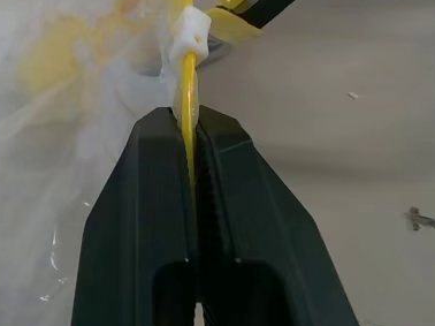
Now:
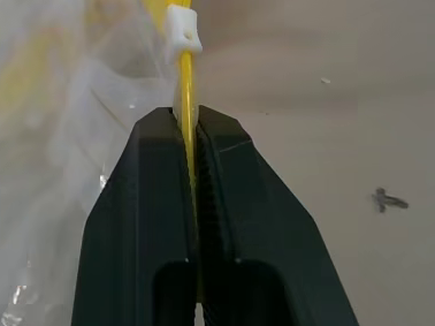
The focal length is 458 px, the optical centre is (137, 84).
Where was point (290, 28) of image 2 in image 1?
[321, 43]
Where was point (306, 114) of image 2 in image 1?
[335, 127]
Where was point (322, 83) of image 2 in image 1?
[352, 99]
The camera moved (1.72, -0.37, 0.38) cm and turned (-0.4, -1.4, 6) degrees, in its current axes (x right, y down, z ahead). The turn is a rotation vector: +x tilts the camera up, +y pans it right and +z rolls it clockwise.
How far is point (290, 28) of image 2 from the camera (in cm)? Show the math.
Match in image 1: (321, 43)
Lens distortion: small
Without the rotation = (321, 43) rotated by (0.4, 1.4, -6) degrees = (329, 20)
Disparity in x = 329 − 290 = 39 px
Pixels from centre = 329 − 137 = 192 px
Depth = (focal length × move right − pixels from centre × move ahead) ÷ disparity = (458 × 1.72 − 192 × 0.38) ÷ 39 = (787.76 − 72.96) ÷ 39 = 714.8 ÷ 39 = 18.3 cm
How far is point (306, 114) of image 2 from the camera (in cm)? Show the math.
Match in image 1: (335, 127)
Lens distortion: small
Without the rotation = (335, 127) rotated by (0.4, 1.4, -6) degrees = (352, 103)
Disparity in x = 352 − 306 = 46 px
Pixels from centre = 352 − 137 = 215 px
Depth = (focal length × move right − pixels from centre × move ahead) ÷ disparity = (458 × 1.72 − 215 × 0.38) ÷ 46 = (787.76 − 81.7) ÷ 46 = 706.06 ÷ 46 = 15.3 cm
